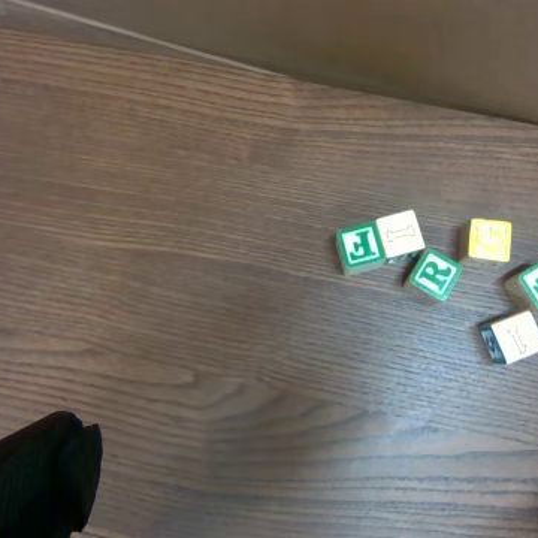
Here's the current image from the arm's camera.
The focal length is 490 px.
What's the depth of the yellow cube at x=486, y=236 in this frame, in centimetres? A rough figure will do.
36 cm.

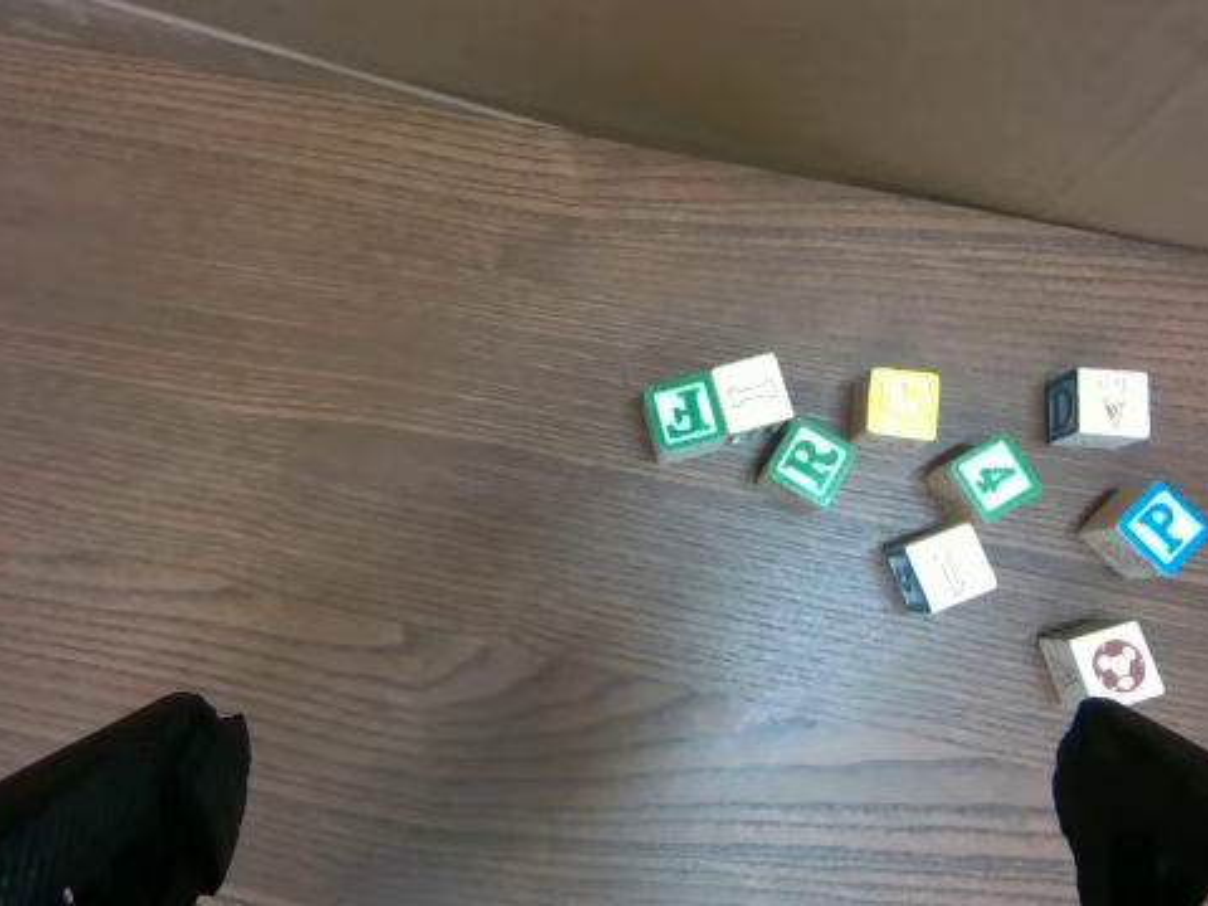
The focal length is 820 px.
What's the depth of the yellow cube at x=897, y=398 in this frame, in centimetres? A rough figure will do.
36 cm.

